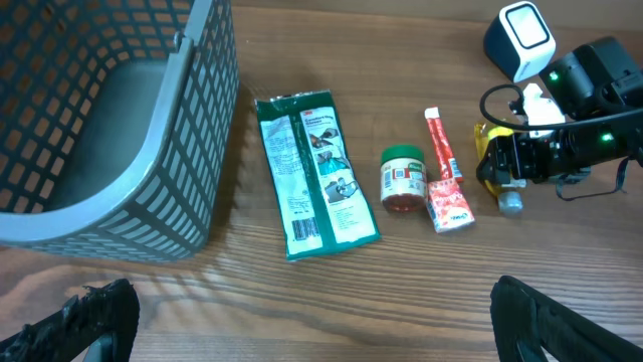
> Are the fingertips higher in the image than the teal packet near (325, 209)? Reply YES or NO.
NO.
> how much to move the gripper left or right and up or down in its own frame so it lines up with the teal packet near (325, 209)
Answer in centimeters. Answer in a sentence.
Move the gripper 0.4 cm to the right and 18.0 cm down.
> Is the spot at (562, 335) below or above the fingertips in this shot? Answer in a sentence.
In the shot, the spot at (562, 335) is below the fingertips.
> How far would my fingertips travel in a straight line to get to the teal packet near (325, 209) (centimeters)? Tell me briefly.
39.3 cm away.
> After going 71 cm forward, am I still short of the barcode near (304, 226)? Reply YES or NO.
NO.
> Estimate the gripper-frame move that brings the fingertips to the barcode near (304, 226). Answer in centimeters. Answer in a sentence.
The fingertips will meet the barcode near (304, 226) after a gripper-frame move of 2.6 cm to the left, 19.5 cm down and 32.7 cm forward.
